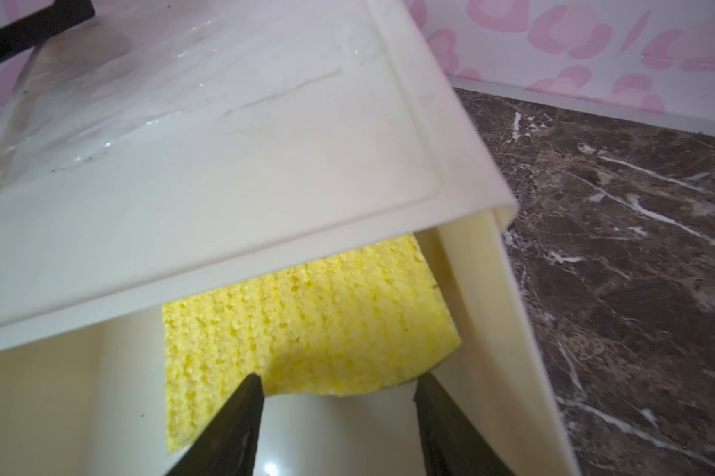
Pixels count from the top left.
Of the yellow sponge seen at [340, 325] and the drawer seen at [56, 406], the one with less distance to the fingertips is the yellow sponge.
